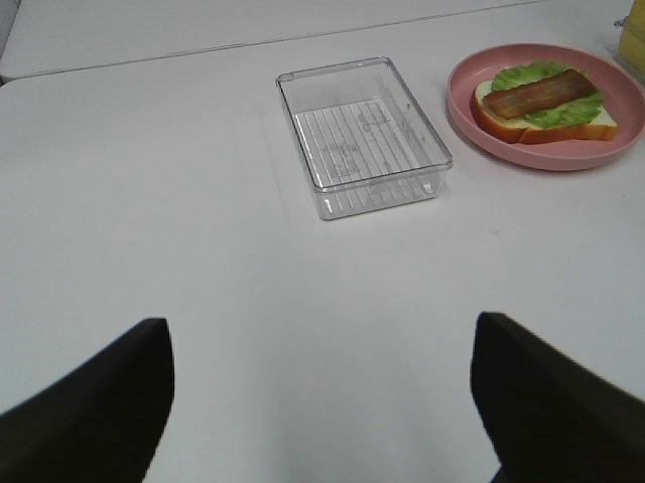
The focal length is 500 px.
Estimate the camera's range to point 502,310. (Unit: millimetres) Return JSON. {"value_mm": 407}
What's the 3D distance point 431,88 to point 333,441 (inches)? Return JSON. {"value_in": 17.2}
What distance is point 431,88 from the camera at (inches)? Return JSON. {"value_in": 24.3}
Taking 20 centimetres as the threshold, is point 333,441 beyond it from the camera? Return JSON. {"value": true}
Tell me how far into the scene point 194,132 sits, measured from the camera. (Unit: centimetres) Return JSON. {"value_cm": 57.1}
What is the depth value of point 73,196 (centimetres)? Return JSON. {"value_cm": 50.6}
